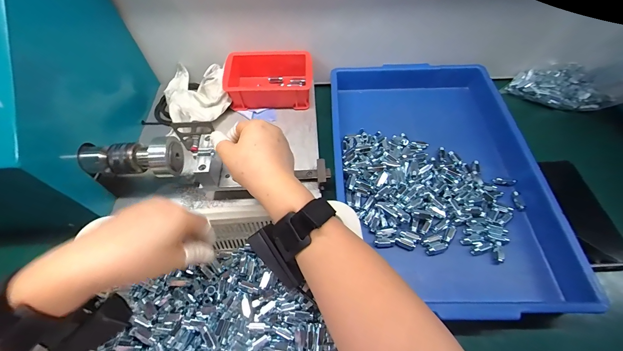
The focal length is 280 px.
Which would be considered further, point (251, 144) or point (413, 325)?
point (251, 144)

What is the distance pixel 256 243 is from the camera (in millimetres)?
293

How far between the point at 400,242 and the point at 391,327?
190 millimetres

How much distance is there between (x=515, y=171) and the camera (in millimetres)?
423

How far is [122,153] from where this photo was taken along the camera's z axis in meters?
0.346

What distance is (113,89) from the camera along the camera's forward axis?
0.508m

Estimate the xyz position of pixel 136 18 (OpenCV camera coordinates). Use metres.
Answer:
(-0.288, -0.258, 0.454)

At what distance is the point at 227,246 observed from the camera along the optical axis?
15.09 inches

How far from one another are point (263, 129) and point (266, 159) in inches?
1.47

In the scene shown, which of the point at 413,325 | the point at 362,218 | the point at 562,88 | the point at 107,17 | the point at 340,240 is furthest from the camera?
the point at 562,88

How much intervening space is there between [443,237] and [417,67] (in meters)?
0.322

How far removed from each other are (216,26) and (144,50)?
0.135 meters

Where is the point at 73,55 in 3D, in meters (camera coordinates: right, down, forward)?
(-0.403, -0.203, 0.467)

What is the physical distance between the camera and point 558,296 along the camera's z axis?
1.054 ft

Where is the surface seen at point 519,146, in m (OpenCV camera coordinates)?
(0.321, -0.044, 0.432)

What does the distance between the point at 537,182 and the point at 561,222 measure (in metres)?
0.065

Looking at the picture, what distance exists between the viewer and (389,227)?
39.6 centimetres

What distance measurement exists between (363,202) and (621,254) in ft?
1.148

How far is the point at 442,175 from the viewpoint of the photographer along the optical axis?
428 mm

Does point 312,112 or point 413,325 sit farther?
point 312,112

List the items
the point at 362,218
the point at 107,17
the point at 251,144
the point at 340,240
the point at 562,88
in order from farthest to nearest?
the point at 562,88 → the point at 107,17 → the point at 362,218 → the point at 251,144 → the point at 340,240

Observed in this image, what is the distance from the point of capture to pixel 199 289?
34.2 centimetres

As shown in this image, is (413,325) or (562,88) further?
(562,88)
